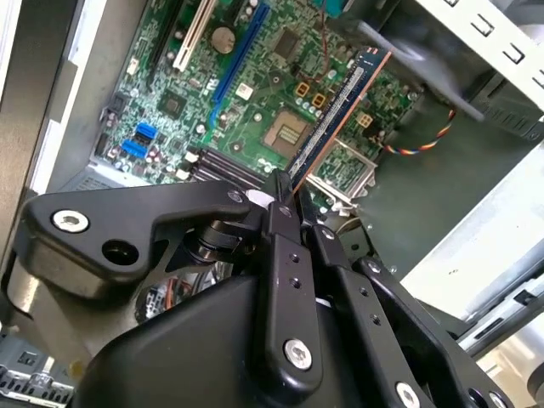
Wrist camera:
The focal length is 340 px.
Which of the ram at pixel (336, 106) or the processor socket at pixel (286, 133) is the shorter distance from the camera?
the ram

depth from camera for the point at (342, 49)
In cm, please.
~29.9 centimetres

Could you work out the distance between the ram at pixel (336, 106) and the point at (215, 308), in cm?
~10.2 centimetres

depth of the point at (215, 308)
In cm, please.
~7.2 centimetres

Depth to the point at (349, 195), please. In cm, please.
~34.3 centimetres

Distance between the point at (342, 49) and the processor socket at pixel (286, 133) please
In cm, please.
~9.0 centimetres

I'm trying to tell which is farther from the camera, the point at (525, 349) or the point at (490, 322).
the point at (525, 349)

